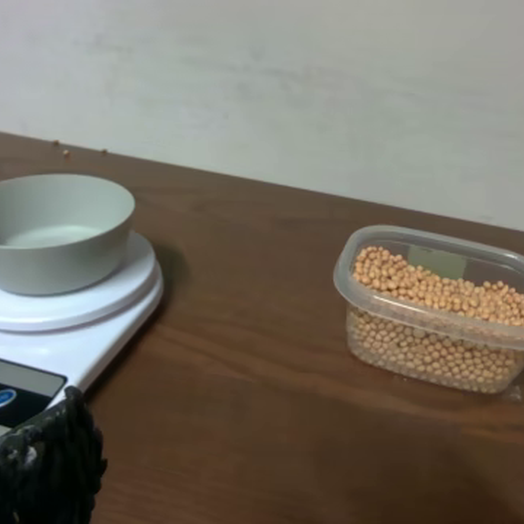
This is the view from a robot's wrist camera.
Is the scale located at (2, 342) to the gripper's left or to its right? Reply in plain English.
I'd say left.
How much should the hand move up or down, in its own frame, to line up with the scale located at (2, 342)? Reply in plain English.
Shift 4.1 inches down.
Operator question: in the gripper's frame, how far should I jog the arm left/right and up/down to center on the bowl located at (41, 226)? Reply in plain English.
Move the gripper 8.9 inches to the left and 2.5 inches down.
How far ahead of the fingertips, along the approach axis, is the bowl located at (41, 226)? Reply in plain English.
11.2 inches ahead.
